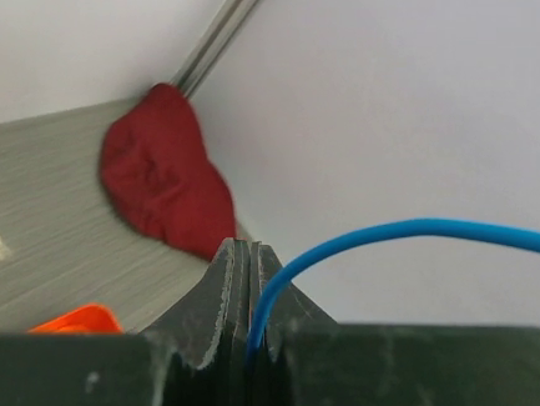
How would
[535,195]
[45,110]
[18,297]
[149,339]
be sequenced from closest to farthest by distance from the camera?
[149,339] < [18,297] < [535,195] < [45,110]

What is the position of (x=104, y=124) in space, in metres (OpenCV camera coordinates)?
(-0.223, -0.106, 0.649)

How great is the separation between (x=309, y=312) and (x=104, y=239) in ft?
1.685

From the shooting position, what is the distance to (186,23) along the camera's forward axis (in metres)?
0.628

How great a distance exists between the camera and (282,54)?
63.6 centimetres

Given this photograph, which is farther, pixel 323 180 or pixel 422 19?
pixel 323 180

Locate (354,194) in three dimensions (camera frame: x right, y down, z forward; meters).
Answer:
(0.108, -0.012, 0.633)

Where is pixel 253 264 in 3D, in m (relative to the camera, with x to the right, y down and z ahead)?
(-0.004, 0.014, 0.115)

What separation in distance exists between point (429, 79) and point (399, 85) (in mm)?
35

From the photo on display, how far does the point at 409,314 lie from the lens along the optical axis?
635mm

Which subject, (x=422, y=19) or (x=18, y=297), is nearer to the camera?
(x=18, y=297)

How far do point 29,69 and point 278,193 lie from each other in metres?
0.354

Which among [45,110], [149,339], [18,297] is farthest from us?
[45,110]

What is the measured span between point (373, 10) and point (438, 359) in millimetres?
577

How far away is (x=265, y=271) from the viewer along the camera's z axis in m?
0.110

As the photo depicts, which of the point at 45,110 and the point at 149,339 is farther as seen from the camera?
the point at 45,110

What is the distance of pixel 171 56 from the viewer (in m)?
0.678

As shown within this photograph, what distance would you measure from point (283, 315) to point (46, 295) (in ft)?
1.533

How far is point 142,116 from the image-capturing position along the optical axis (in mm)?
650

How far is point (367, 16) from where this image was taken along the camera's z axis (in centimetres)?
55.9

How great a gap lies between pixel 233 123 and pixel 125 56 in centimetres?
18.1

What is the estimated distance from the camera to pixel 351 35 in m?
0.576

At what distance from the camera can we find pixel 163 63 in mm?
680
